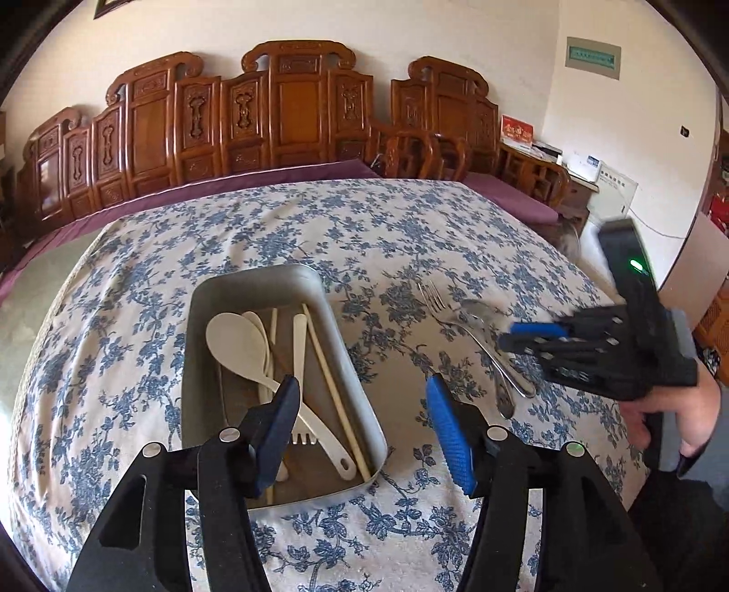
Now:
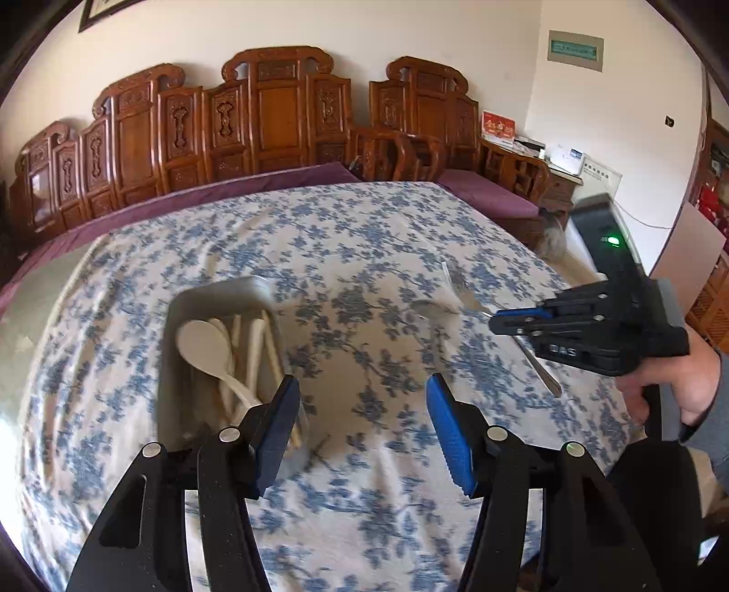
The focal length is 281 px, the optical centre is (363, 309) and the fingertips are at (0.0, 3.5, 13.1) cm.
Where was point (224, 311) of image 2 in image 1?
[259, 303]
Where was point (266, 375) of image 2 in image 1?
[315, 378]
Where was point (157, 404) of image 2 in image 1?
[179, 410]
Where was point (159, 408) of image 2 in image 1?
[182, 416]
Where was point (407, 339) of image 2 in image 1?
[464, 341]
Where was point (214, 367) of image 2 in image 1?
[249, 368]
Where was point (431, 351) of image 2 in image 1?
[489, 354]
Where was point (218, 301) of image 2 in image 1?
[252, 291]
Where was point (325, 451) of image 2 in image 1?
[389, 467]
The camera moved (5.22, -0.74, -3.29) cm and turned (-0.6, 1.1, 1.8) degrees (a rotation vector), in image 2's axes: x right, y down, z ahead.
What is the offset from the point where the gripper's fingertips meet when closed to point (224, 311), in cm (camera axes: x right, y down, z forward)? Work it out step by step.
Same point in image 1: (259, 303)
Lens distortion: too large to triangulate
Depth by eye ≈ 30.7 cm
Right of the camera ≈ -16.7 cm
Down from the camera ≈ 0.2 cm
From the fingertips = (right, down, depth) − fingertips = (-16.7, 0.2, 30.7) − (0.0, 3.5, 13.1) = (-16.7, -3.3, 17.6) cm
Between the fingers? no
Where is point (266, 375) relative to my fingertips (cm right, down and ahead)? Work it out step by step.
Same point in image 1: (315, 378)
Lens distortion: too large to triangulate
Depth by eye ≈ 26.7 cm
Right of the camera ≈ -9.8 cm
Down from the camera ≈ 6.6 cm
From the fingertips = (right, down, depth) − fingertips = (-9.8, 6.6, 26.7) − (0.0, 3.5, 13.1) = (-9.8, 3.1, 13.6) cm
Between the fingers? no
